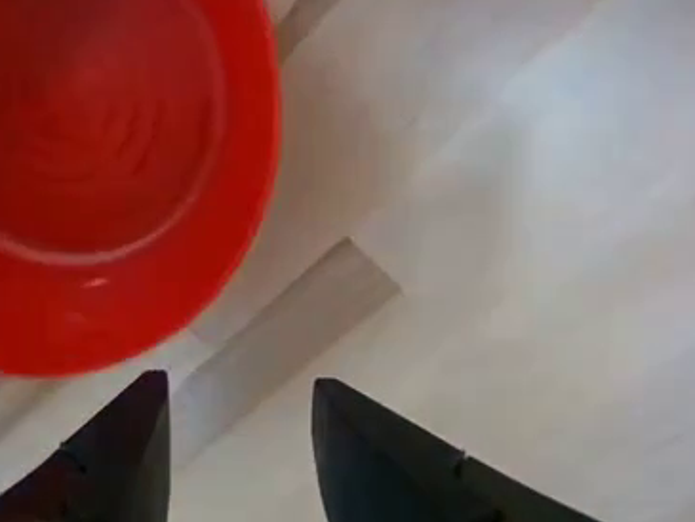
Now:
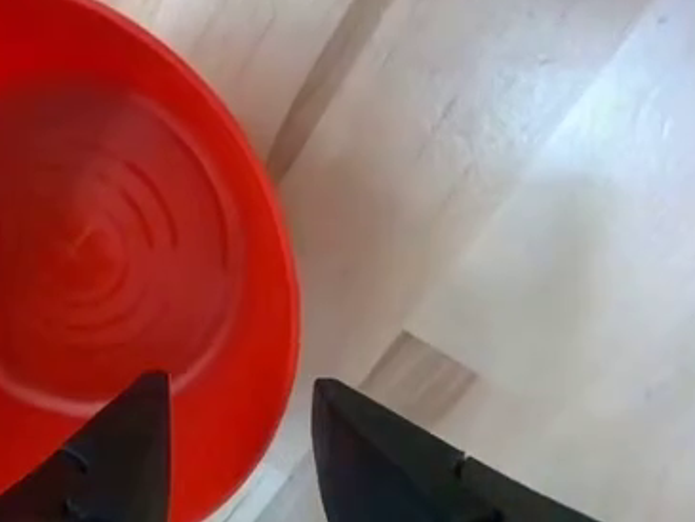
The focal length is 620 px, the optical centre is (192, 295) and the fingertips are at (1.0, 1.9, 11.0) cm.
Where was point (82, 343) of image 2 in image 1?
[47, 193]
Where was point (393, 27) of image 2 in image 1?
out of view
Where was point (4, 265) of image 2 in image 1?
out of view
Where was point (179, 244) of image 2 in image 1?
[166, 112]
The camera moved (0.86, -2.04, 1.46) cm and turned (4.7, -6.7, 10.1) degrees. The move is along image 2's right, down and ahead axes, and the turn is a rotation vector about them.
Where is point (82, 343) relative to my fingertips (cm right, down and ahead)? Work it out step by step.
In image 1: (47, 193)
Lens distortion: small
Corrected for the turn = (47, 193) rotated by (-4.7, 6.7, -10.1) degrees = (112, 266)
Parallax in y = 266 - 343 = -77 px
Pixels from centre = 266 - 295 = -29 px
Depth = (focal length * move down - pixels from centre * move ahead) / parallax = (620 * (-2.04) - (-29) * 1.46) / (-77) = (-1264.8 - (-42.34)) / (-77) = -1222.46 / (-77) = 15.9 cm
Right of the camera = (x - centre x) * depth / focal length = (82 - 192) * 15.9 / 620 = -2.8 cm
Down from the camera = (y - centre y) * depth / focal length = (343 - 295) * 15.9 / 620 = 1.2 cm
Offset = (right, down, depth) - fingertips = (-2.8, 1.2, 15.9) - (1.0, 1.9, 11.0) = (-3.8, -0.7, 4.9) cm
Would the fingertips close on that exact spot? no
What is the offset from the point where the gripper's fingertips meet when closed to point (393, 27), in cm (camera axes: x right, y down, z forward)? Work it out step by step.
In image 1: out of view, so can't triangulate
Depth: about 12.9 cm
Right of the camera = (x - centre x) * depth / focal length = (393 - 192) * 12.9 / 620 = 4.2 cm
Down from the camera = (y - centre y) * depth / focal length = (27 - 295) * 12.9 / 620 = -5.6 cm
Offset = (right, down, depth) - fingertips = (4.2, -5.6, 12.9) - (1.0, 1.9, 11.0) = (3.2, -7.5, 1.9) cm
Would the fingertips close on that exact spot? no
